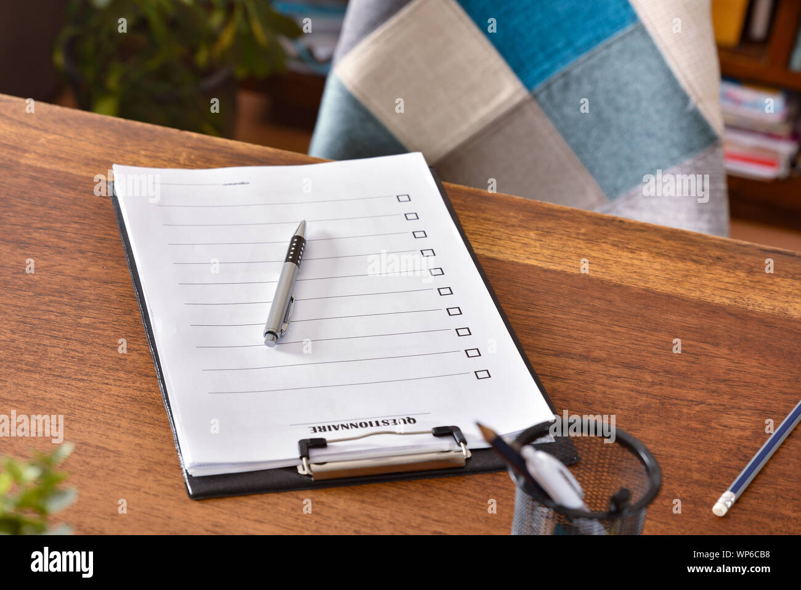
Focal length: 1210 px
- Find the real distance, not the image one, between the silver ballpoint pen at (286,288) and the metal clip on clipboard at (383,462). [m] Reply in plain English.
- I get 0.150 metres.
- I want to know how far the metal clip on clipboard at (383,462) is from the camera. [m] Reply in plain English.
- It's 0.674 metres away.
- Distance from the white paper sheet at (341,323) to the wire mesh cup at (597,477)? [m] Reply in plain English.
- Straight line: 0.202 metres.
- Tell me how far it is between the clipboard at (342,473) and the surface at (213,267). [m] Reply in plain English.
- About 0.191 metres, straight-line.
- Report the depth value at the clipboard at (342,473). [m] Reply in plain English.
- It's 0.672 metres away.
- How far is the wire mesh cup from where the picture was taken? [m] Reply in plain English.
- 0.639 metres from the camera.
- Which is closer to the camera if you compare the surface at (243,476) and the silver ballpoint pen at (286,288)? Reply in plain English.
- Looks like the surface at (243,476).
